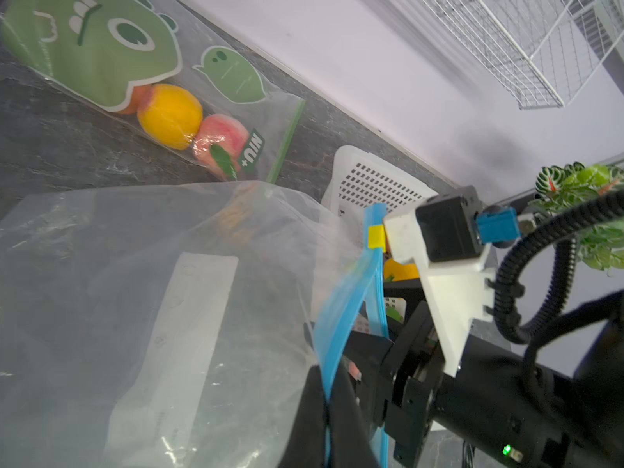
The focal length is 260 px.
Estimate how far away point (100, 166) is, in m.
0.32
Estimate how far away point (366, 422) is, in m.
0.15
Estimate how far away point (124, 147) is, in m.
0.33
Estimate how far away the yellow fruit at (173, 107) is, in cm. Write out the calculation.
Actual size ≈ 6.8 cm
Edges: (156, 140), (184, 89)
Size in pixels = sqrt((184 - 156)^2 + (140 - 89)^2) = 58 px
Distance from the camera = focal length * actual size / size in pixels = 260 * 6.8 / 58 = 30.5 cm
